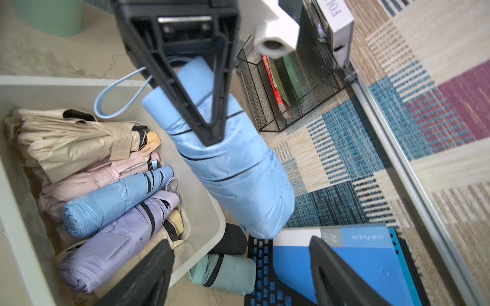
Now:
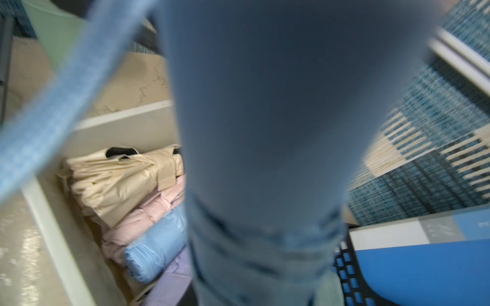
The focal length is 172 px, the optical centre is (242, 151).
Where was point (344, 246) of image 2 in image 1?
[266, 241]
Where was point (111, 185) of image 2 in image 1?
[62, 143]
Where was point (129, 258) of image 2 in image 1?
[67, 212]
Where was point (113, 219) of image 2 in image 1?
[57, 175]
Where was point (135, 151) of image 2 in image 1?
[94, 119]
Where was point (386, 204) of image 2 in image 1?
[309, 215]
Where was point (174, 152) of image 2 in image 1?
[134, 129]
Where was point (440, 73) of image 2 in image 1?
[363, 125]
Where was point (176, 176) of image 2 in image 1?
[130, 151]
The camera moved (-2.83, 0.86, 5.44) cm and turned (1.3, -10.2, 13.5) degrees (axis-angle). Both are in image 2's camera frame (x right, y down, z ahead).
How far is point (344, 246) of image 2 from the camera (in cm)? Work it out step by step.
Match in image 1: (266, 241)
Lens distortion: small, but non-square pixels can throw off triangulation
Estimated depth ~ 37.4 cm
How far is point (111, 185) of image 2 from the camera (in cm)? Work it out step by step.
Match in image 1: (62, 143)
Lens distortion: small
Corrected for the turn = (62, 143) rotated by (-1.3, 10.2, -13.5) degrees = (119, 181)
Disparity in x = 119 - 111 = 8 px, too small to triangulate
Estimated depth ~ 21.2 cm
